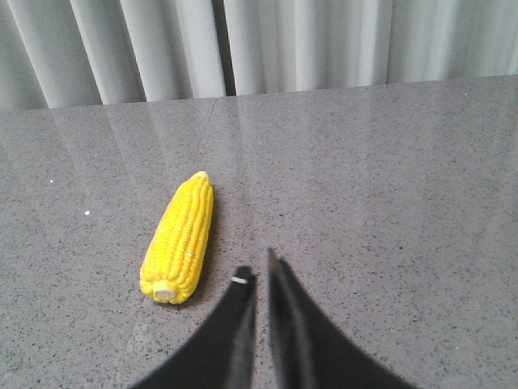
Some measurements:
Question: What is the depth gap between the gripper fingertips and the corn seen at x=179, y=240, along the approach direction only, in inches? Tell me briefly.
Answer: 8.4 inches.

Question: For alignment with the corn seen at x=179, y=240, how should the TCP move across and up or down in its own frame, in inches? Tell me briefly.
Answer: Go 2.9 inches left and 3.8 inches down.

